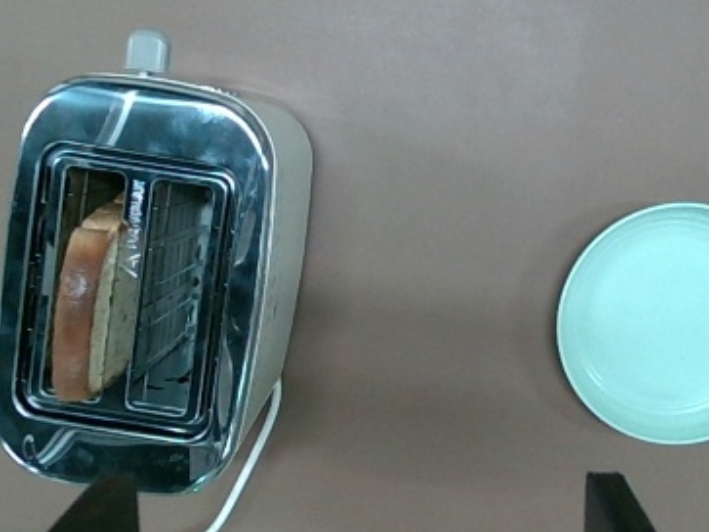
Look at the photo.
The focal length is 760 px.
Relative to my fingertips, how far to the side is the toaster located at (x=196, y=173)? Left by 4.5 in
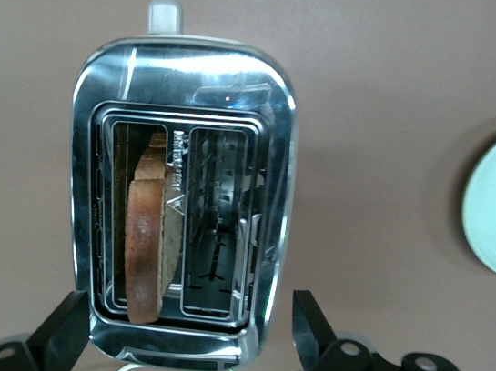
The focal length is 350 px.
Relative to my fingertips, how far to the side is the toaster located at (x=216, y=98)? Right by 0.5 in
